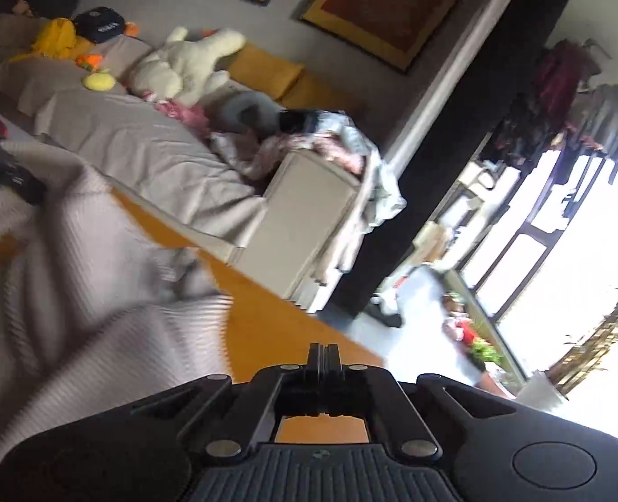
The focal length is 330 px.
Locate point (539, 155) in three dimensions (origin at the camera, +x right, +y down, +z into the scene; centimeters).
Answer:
(201.9, -89.1, 232.7)

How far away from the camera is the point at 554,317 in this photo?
2050 mm

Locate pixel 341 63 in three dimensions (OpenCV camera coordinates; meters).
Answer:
(0.173, -1.055, 1.643)

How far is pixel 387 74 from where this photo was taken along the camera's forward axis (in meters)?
1.625

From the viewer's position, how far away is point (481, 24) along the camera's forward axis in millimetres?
1091

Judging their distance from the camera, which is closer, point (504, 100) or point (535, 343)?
point (504, 100)

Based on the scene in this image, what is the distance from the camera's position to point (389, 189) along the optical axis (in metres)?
1.232

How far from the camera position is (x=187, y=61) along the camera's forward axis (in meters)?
1.405

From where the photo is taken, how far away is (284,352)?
35.0cm

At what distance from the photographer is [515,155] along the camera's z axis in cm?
234.4

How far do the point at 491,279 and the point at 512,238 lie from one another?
529mm

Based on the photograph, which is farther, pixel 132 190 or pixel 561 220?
pixel 561 220

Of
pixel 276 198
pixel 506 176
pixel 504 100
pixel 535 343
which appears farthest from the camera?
pixel 506 176

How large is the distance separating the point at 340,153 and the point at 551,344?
2.177 meters

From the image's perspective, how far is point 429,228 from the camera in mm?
1781

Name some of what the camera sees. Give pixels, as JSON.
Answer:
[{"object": "sweater", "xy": [73, 305]}]

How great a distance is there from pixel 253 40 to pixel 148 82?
2.182 feet

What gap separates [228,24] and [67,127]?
115.9cm
